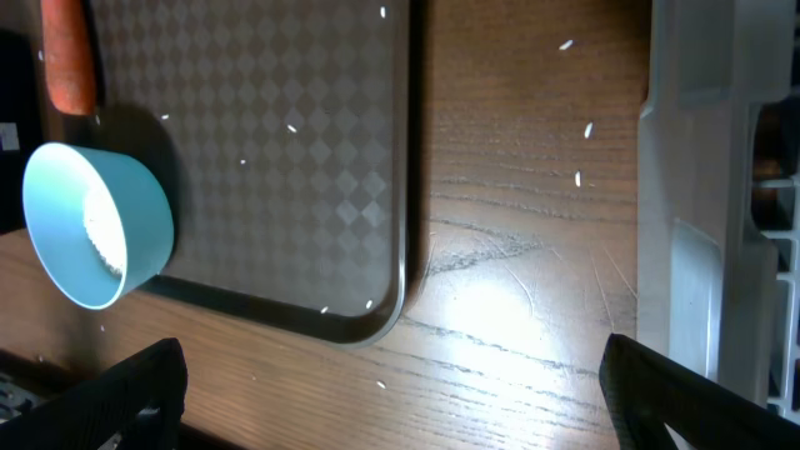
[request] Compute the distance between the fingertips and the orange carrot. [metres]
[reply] 0.343
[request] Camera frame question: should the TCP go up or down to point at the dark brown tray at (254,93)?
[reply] up
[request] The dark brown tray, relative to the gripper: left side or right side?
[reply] left
